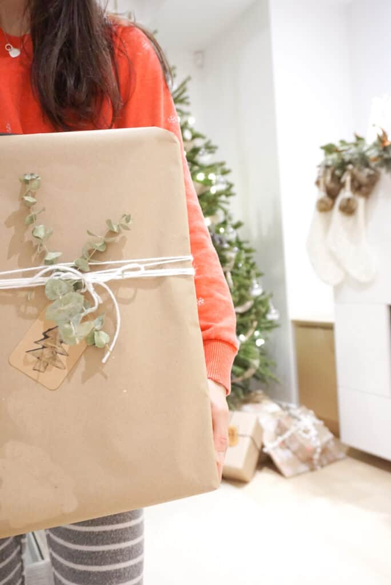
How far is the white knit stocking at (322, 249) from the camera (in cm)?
218.0
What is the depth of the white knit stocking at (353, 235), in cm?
204.7
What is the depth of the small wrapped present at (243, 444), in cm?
207.6
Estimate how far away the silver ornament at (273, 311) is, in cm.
259.2
